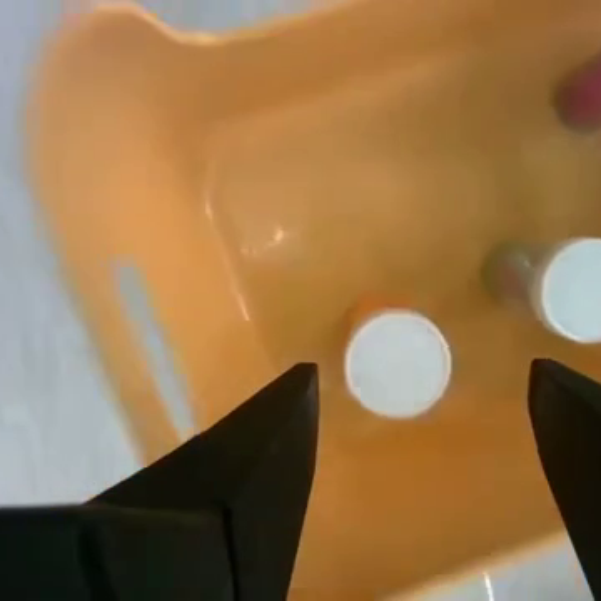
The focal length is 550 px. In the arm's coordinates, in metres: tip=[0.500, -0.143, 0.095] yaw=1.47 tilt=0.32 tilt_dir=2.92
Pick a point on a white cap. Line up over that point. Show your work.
White cap: pixel (396, 361)
Going straight down, the gripper lands at: (424, 375)
Gap right in the picture: about -0.006 m
Gap up in the picture: about 0.003 m
Picture right, in the arm's axes = (cos(yaw), sin(yaw)) = (cos(1.47), sin(1.47)) = (0.101, 0.995)
Picture up, in the arm's axes = (-sin(yaw), cos(yaw)) = (-0.995, 0.101)
Move = gap right * picture right + gap up * picture up = -0.006 * (0.101, 0.995) + 0.003 * (-0.995, 0.101) = (-0.004, -0.006) m
Target = tip + move = (0.500, -0.143) + (-0.004, -0.006) = (0.496, -0.149) m
Distance to move = sqrt((-0.004)^2 + (-0.006)^2) = 0.007 m
Lined up to begin with (within 0.02 m)? 0.007 < 0.02, so yes
